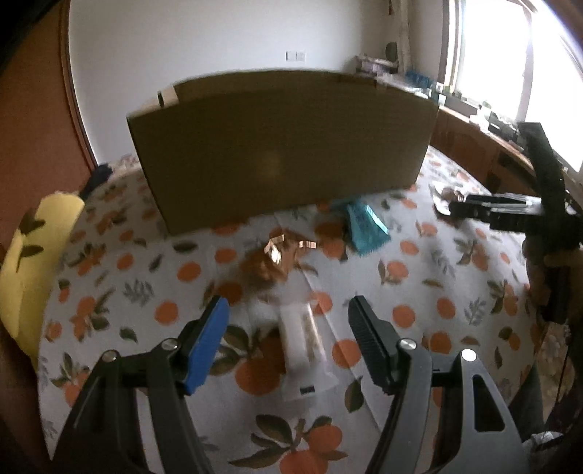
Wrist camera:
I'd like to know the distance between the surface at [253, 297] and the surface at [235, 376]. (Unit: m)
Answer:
0.059
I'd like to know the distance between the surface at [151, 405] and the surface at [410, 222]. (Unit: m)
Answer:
0.256
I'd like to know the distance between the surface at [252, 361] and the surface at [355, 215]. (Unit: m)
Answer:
0.152
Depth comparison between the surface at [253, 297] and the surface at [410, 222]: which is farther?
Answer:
surface at [410, 222]
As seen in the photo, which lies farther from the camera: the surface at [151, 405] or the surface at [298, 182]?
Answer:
surface at [298, 182]
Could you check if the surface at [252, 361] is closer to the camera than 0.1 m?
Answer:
no
